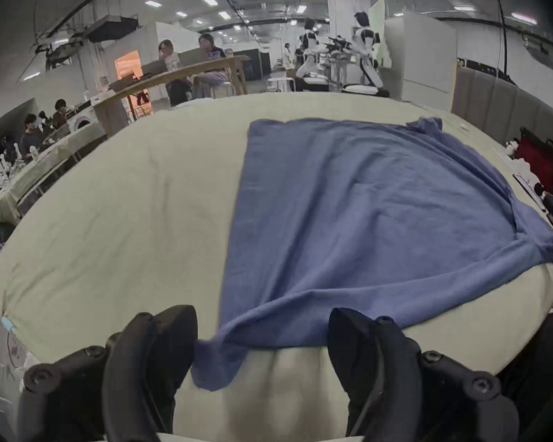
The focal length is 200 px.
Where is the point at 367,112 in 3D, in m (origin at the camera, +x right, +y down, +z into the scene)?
(0.306, -0.355, 0.553)

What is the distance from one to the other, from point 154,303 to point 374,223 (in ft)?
0.765

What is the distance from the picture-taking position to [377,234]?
0.195m

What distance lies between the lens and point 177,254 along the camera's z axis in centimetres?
18.4

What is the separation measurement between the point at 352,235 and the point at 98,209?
395 mm

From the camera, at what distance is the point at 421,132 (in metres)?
0.401

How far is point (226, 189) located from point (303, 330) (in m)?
0.199

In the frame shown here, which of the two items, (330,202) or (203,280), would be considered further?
(330,202)

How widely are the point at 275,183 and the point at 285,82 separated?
241.0cm

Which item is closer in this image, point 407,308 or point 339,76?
point 407,308

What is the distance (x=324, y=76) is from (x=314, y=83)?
47.9 centimetres

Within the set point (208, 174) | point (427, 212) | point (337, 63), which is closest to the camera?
point (427, 212)

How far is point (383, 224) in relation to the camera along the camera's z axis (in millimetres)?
206

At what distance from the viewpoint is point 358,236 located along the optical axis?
18.1cm

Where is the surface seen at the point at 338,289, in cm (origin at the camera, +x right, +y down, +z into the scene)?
(5.3, 5.7, 15.5)

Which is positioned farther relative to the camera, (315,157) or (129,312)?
(315,157)

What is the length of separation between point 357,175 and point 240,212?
17.3 cm

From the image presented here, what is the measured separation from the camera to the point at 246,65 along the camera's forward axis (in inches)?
237.86

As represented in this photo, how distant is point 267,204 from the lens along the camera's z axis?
228 mm

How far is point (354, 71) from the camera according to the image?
2717mm

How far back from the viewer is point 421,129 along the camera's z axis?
1.318 feet

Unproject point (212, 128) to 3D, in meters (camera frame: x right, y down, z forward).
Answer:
(-0.169, -0.252, 0.479)

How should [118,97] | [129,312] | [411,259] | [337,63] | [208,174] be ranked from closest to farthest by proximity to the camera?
[129,312]
[411,259]
[208,174]
[118,97]
[337,63]
